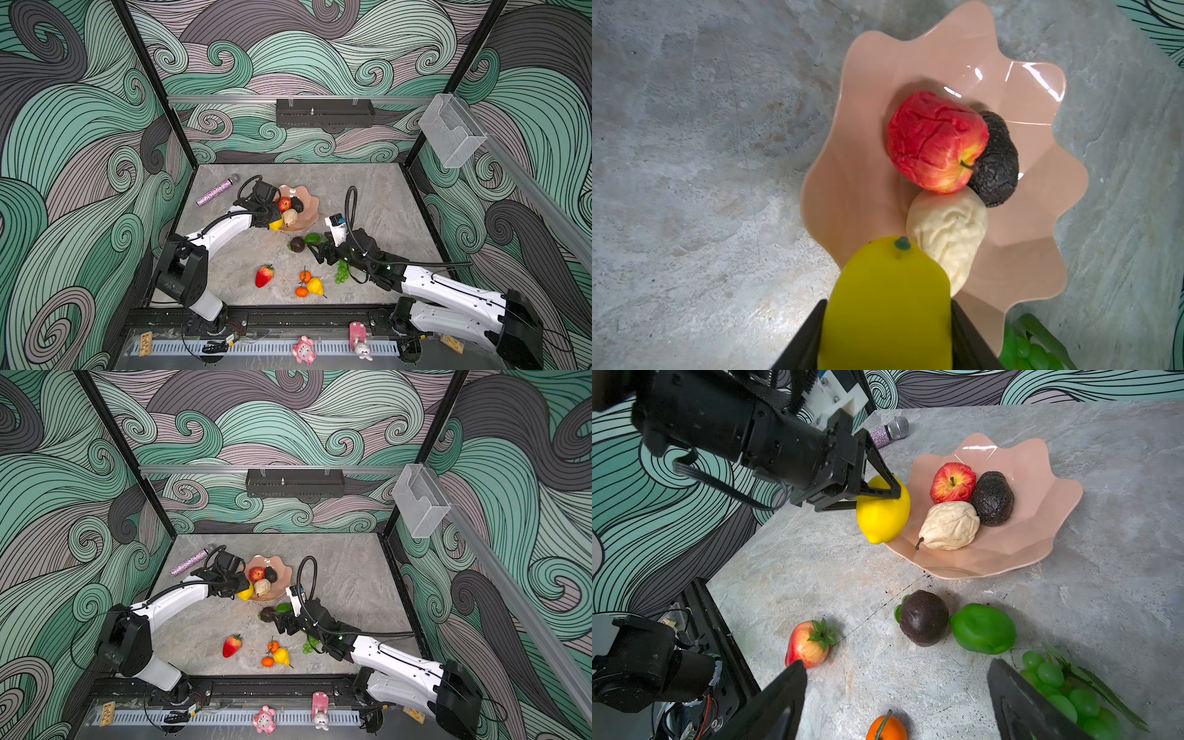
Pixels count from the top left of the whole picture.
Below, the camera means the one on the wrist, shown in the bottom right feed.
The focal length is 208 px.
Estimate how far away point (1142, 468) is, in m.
0.29
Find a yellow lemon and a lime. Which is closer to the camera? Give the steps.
Yellow lemon: at (882, 517), depth ≈ 25.4 cm
Lime: at (982, 629), depth ≈ 21.1 cm
Comparison: 21.1 < 25.4
Closer to the camera: lime
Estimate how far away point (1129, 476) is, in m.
0.29
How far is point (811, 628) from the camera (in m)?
0.28
